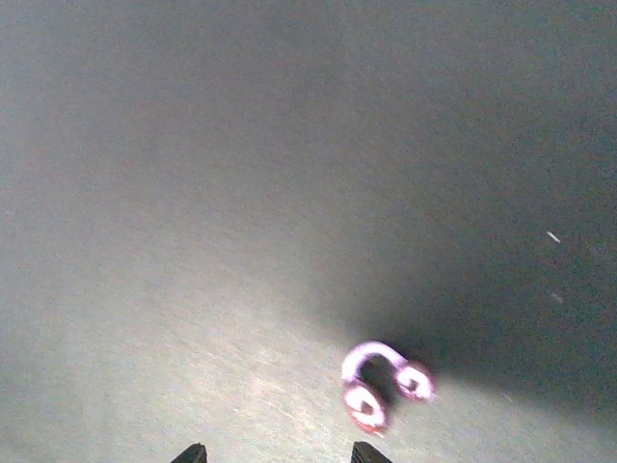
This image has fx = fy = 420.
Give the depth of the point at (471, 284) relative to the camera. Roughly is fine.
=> 6 inches or so.
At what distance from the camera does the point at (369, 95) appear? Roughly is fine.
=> About 6 inches.
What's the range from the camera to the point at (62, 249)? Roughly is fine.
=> Its depth is about 8 inches.
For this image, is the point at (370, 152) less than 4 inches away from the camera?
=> no
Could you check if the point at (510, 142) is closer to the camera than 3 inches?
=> no
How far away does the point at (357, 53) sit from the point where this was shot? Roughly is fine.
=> Depth: 6 inches.
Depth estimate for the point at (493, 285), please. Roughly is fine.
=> Approximately 5 inches.
